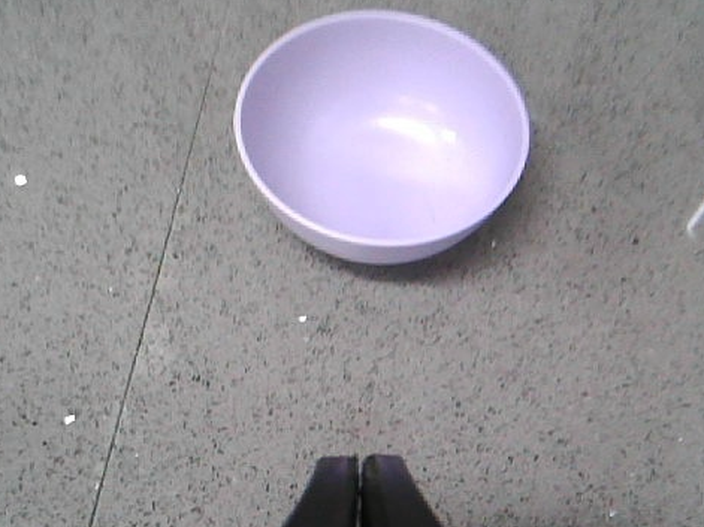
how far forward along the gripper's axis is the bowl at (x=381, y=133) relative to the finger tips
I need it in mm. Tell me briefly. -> Something like 297 mm.
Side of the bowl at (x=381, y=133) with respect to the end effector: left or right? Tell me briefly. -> Easy: right.
